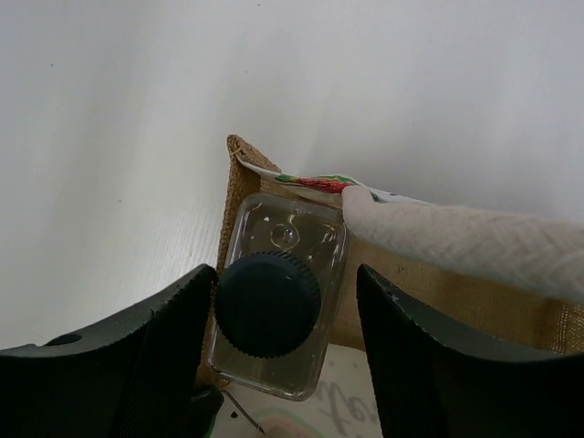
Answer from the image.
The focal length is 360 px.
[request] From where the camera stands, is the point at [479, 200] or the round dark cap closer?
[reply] the round dark cap
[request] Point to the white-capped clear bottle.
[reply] I don't see any white-capped clear bottle in this image.
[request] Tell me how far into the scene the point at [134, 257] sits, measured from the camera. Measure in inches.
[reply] about 12.7 inches
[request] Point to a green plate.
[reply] I can't spot any green plate.
